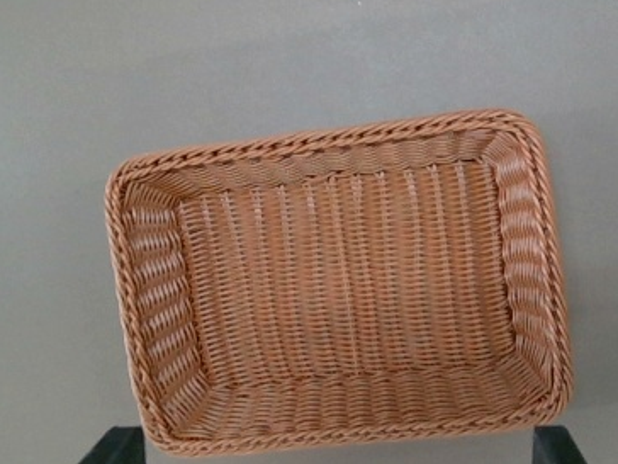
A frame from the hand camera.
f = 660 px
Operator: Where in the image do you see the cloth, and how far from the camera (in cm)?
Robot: I can't see the cloth here.
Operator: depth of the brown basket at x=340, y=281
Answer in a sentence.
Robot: I'd say 55.7 cm.
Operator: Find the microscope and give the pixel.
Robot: I can't see the microscope here.
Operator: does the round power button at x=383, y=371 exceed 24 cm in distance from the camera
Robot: No round power button in view, so I can't say.
